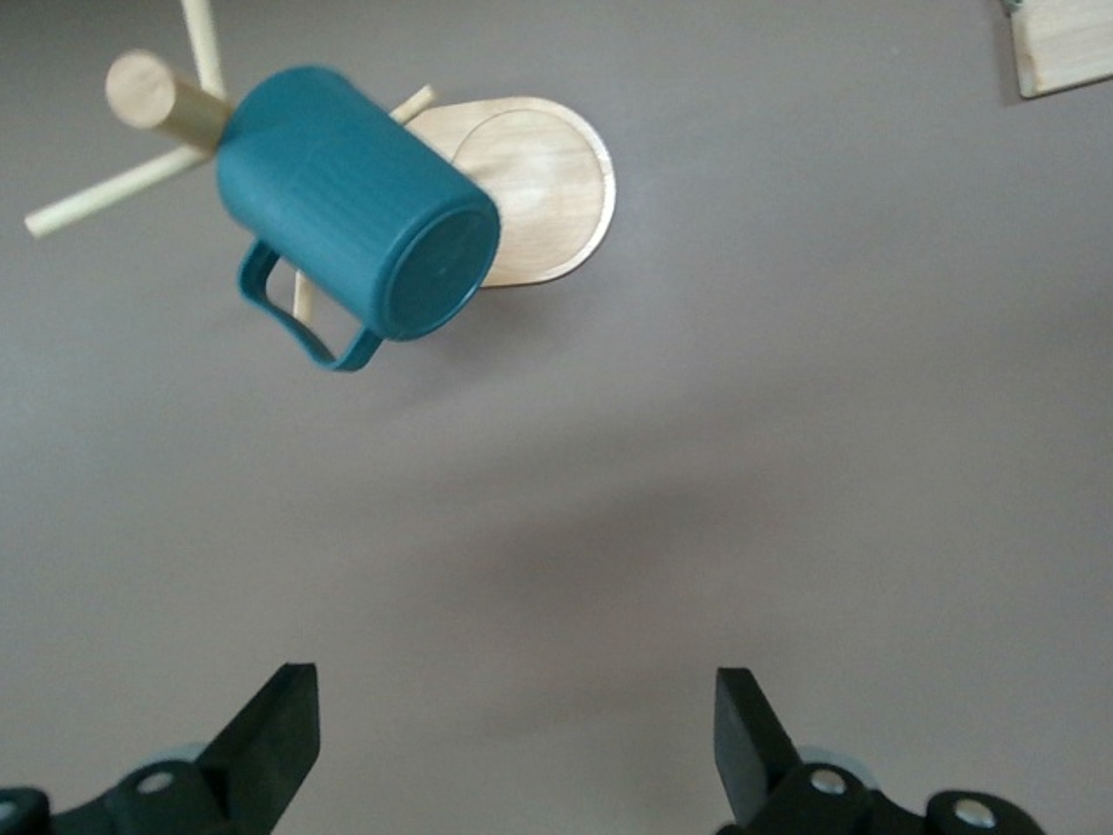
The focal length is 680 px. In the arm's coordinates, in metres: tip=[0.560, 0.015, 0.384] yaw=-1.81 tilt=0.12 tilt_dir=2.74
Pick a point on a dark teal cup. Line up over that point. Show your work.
Dark teal cup: pixel (341, 195)
Going straight down, the gripper lands at: (557, 405)
Offset right in the picture ≈ -0.074 m
Offset up in the picture ≈ 0.131 m
Picture right, in the arm's axes = (cos(yaw), sin(yaw)) = (cos(-1.81), sin(-1.81)) = (-0.237, -0.972)
Picture up, in the arm's axes = (-sin(yaw), cos(yaw)) = (0.972, -0.237)
Move = offset right × picture right + offset up × picture up = -0.074 × (-0.237, -0.972) + 0.131 × (0.972, -0.237) = (0.145, 0.041) m
New position = tip + move = (0.560, 0.015) + (0.145, 0.041) = (0.705, 0.056) m
Length of the move = √(0.145² + 0.041²) = 0.151 m
Already lined up (within 0.02 m)? 0.151 ≥ 0.02, so no
